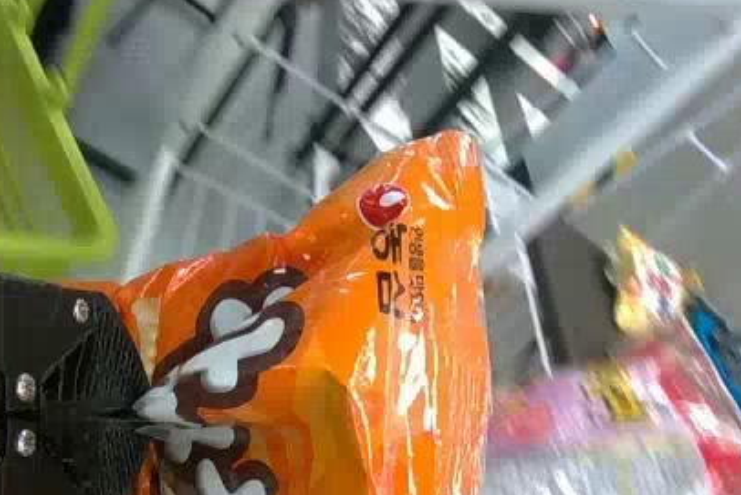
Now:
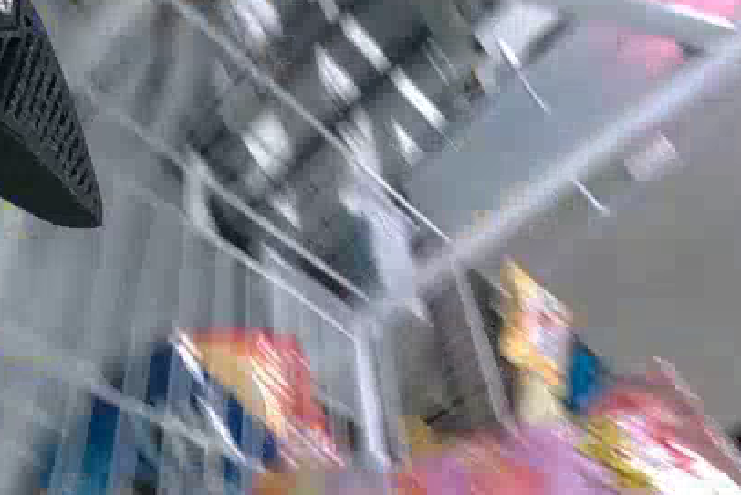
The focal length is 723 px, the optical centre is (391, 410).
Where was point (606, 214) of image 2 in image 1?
[725, 169]
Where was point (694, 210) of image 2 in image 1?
out of view
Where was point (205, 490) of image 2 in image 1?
hidden
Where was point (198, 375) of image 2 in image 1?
hidden
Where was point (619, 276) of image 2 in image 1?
out of view
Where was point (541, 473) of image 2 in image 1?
[553, 411]
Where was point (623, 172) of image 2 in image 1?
out of view
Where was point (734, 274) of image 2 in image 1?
out of view
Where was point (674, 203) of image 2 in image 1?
out of view
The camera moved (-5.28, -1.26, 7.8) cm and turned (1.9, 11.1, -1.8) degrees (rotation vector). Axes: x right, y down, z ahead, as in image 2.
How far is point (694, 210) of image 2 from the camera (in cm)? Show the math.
Same point in image 1: out of view, so can't triangulate
Depth ≈ 182.4 cm
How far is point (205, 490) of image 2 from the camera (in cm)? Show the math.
Same point in image 1: hidden, so can't triangulate
Depth ≈ 40.9 cm
